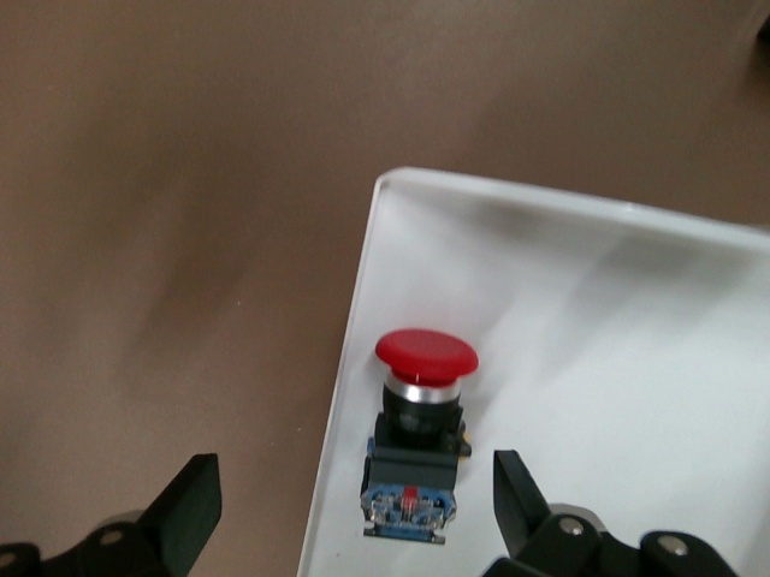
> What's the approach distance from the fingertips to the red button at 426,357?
Roughly 1.5 centimetres.
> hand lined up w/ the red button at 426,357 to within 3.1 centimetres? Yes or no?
no
